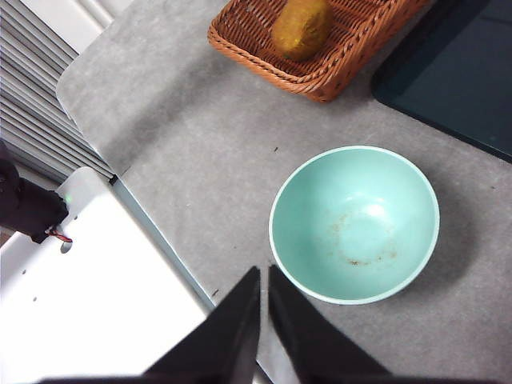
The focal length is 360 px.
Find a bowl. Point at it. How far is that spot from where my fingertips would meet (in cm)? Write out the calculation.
Where the fingertips would meet: pixel (265, 277), depth ≈ 12.3 cm
Bowl: pixel (354, 223), depth ≈ 31.0 cm
Ahead = object depth - fingertip depth = 31.0 - 12.3 = 18.7 cm
Right of the fingertips ≈ 7.8 cm
Down from the fingertips ≈ -0.2 cm
Distance = √(ahead² + right² + down²) = √(18.7² + 7.8² + (-0.2)²) = 20.3 cm
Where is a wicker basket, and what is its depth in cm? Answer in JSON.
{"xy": [365, 23], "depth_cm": 31.9}
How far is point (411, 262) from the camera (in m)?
0.25
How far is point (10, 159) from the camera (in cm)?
39.8
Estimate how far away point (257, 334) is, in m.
0.11
